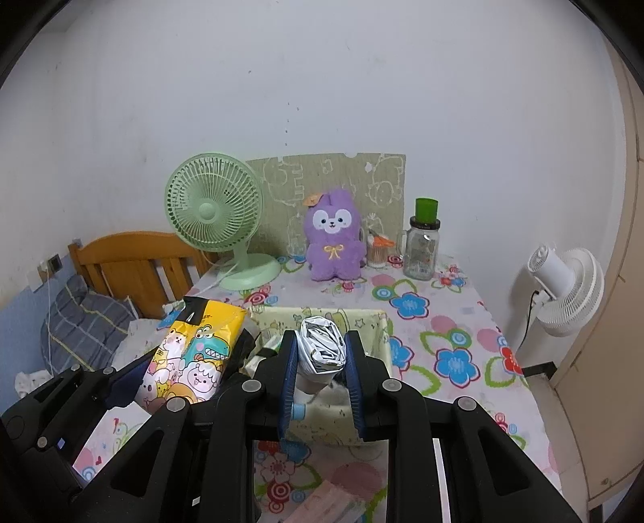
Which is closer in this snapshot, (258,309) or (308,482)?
(308,482)

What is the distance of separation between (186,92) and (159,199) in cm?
35.6

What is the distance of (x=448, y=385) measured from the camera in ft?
0.988

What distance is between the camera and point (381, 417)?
68 millimetres

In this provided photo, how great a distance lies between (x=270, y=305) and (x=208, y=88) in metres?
0.611

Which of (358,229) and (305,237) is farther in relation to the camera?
(305,237)

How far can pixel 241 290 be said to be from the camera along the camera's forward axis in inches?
22.35

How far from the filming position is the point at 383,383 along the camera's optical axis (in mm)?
78

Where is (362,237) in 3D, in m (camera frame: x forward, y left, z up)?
(0.614, -0.106, 0.095)

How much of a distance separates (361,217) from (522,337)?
2.176 feet

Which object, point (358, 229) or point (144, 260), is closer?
point (358, 229)

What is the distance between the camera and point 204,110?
20.41 inches

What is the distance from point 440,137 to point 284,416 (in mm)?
666

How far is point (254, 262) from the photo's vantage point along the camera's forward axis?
646 millimetres

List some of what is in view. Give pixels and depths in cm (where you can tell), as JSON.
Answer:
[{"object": "green desk fan", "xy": [215, 213], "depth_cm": 43.6}, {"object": "purple plush toy", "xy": [333, 237], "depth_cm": 55.3}, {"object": "white fan", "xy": [564, 282]}, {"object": "wooden headboard", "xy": [133, 262], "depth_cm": 75.6}, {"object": "green lid", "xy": [426, 211], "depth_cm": 48.3}]

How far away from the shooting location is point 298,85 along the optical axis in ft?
1.573

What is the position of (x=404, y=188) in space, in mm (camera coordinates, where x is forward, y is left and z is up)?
(587, -218, 224)

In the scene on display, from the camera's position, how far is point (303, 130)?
541 millimetres
